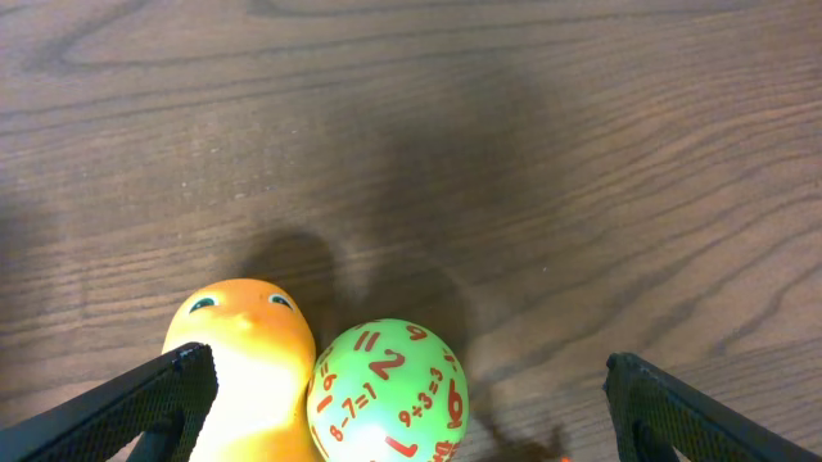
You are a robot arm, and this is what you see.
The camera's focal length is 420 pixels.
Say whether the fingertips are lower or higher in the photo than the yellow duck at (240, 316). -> Lower.
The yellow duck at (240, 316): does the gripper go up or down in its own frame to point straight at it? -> down
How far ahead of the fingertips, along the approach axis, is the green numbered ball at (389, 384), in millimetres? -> 40
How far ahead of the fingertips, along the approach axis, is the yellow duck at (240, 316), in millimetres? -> 56
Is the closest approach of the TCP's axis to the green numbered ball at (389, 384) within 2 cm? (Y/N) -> N.
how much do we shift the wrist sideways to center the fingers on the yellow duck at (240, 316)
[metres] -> 0.063 to the left
